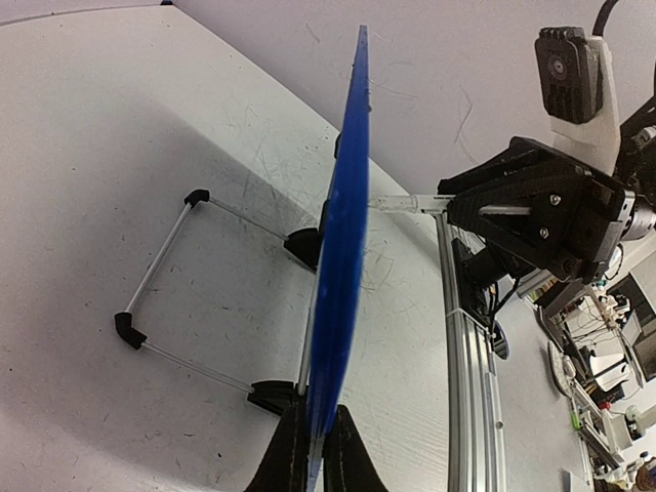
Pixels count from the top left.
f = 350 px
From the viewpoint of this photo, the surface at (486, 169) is 18.9 centimeters away.
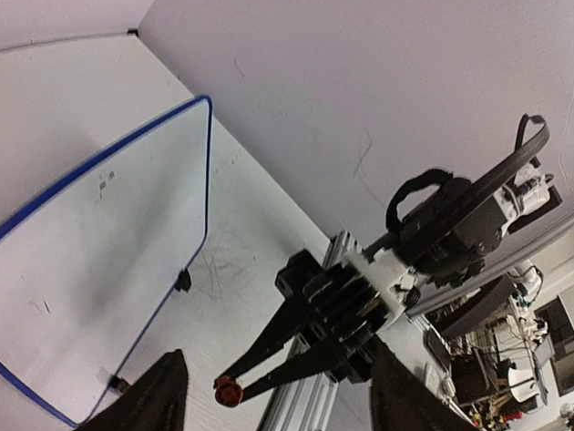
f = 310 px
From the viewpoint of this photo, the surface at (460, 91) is 51.4 centimeters away.
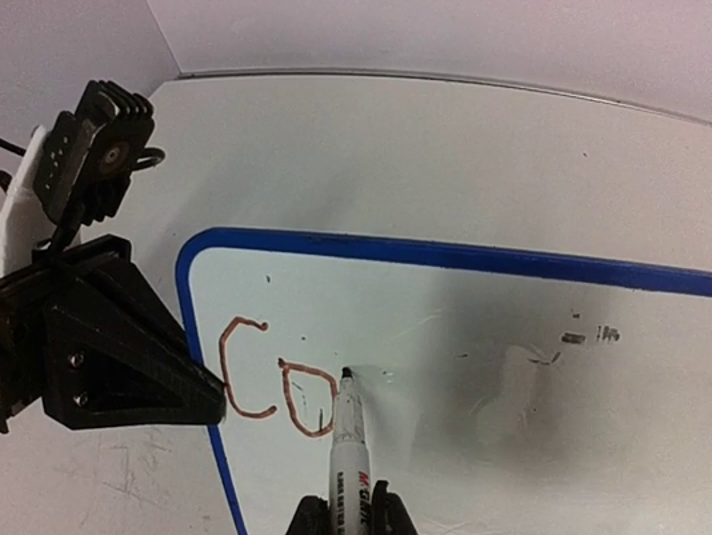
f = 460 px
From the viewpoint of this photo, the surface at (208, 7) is 61.3 centimeters away.
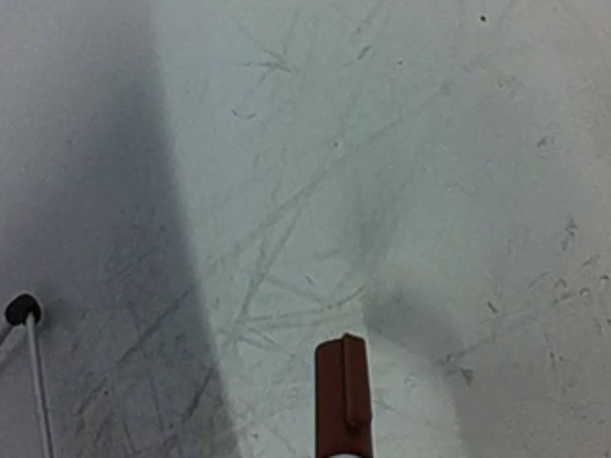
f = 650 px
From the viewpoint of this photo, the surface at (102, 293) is 25.3 centimeters away.
